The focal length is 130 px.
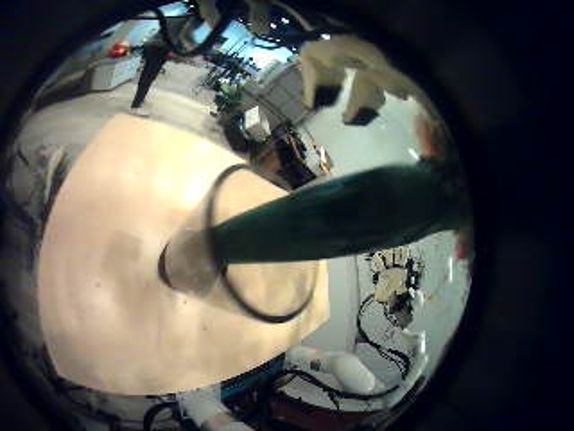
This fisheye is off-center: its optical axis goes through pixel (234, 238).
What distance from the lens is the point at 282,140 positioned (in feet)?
4.556

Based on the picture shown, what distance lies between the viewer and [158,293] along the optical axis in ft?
0.765

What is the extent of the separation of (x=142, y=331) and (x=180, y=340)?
3.16 inches

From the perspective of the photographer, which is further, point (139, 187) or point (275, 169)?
point (275, 169)

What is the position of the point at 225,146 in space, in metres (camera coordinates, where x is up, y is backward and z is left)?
(1.263, -1.603, 0.121)

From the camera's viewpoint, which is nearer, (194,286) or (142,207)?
(194,286)

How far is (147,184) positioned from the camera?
0.266 meters

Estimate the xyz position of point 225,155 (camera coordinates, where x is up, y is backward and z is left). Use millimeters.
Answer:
(305, -441, 32)

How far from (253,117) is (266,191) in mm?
1887

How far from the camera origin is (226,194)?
0.121 metres

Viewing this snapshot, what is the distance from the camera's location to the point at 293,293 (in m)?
0.095

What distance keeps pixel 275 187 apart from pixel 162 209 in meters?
0.257

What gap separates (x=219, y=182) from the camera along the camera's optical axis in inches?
2.94

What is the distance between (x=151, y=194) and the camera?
0.879ft

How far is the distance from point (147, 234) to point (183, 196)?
0.128m

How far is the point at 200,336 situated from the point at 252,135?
201.3cm

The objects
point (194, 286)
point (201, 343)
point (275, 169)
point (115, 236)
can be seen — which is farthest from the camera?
point (275, 169)

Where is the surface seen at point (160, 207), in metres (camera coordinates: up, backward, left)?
(0.071, -0.275, 0.165)

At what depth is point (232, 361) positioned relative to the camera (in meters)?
0.273

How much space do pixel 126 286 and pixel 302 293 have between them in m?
0.281

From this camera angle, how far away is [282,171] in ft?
4.356

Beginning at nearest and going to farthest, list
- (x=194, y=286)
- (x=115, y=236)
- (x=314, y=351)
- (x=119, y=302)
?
(x=194, y=286)
(x=119, y=302)
(x=115, y=236)
(x=314, y=351)

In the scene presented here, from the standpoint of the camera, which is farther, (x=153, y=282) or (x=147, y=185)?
(x=147, y=185)
